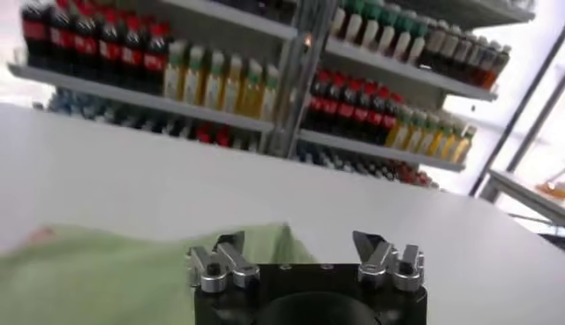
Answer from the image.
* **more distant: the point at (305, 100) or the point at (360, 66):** The point at (360, 66)
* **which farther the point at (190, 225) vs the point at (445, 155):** The point at (445, 155)
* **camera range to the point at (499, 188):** 1.21m
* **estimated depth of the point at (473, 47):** 1.22m
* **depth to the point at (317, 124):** 1.22m
